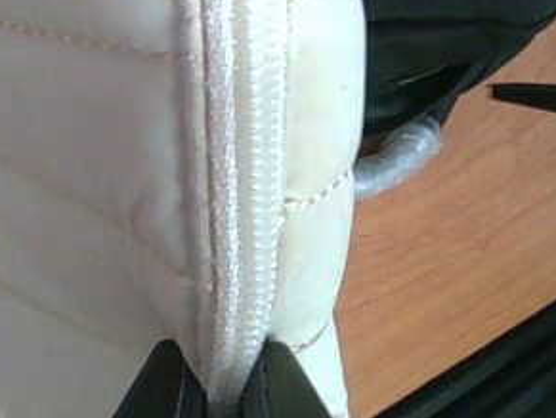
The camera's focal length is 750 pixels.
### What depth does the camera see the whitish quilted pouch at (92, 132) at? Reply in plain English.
The camera is 81 mm from the whitish quilted pouch at (92, 132).

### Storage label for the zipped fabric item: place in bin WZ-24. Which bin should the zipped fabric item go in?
The zipped fabric item should go in bin WZ-24.

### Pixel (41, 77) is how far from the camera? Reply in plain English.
Its depth is about 84 mm.

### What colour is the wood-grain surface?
Orange-brown

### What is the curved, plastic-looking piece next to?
It is next to the edge of the cream fabric item, just below a shiny black item.

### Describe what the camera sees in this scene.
A large cream, stitched fabric item with a zipper running along it fills the left and middle of the view, with dark gripper fingers at its lower edge. To the right is a brown wood-grain surface with some black objects on it. A short, curved piece that looks wrapped in clear plastic sticks out near the black item at the top.

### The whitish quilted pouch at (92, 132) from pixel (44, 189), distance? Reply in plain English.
Around 17 mm, point to point.

